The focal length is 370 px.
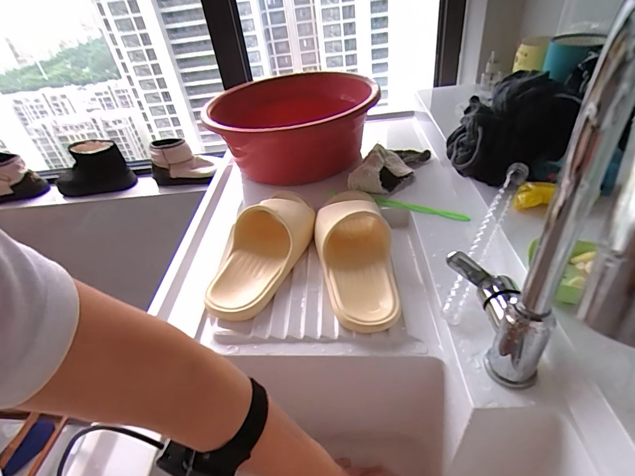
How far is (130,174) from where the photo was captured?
3.864 ft

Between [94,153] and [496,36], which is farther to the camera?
[94,153]

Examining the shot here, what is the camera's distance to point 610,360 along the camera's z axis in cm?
32.4

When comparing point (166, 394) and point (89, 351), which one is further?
point (166, 394)

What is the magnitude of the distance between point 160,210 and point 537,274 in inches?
44.43

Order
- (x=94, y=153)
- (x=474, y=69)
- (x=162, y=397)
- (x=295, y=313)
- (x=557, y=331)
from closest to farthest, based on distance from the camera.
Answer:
(x=162, y=397), (x=557, y=331), (x=295, y=313), (x=474, y=69), (x=94, y=153)

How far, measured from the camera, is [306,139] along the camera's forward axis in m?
0.613

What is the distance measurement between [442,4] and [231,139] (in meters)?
0.754

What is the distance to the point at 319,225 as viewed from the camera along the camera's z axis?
52.9cm

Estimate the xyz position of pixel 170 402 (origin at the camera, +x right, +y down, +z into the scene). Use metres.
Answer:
(-0.100, 0.113, 0.250)

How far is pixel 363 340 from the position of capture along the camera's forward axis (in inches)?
17.38

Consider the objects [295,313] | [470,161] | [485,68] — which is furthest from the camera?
[485,68]

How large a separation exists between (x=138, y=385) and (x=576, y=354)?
1.229 ft

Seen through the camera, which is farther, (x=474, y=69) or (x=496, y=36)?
(x=474, y=69)

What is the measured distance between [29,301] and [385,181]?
1.748ft

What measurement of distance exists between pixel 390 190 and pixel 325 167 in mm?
146

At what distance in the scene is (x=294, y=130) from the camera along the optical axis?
0.593m

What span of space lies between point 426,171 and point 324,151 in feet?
0.671

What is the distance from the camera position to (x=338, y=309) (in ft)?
1.475

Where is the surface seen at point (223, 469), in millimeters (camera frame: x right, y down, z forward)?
(-79, 197, 310)

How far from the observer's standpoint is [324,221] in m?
0.528

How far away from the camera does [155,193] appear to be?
1151 mm

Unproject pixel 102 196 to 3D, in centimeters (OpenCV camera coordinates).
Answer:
(-68.2, -13.3, 116.1)
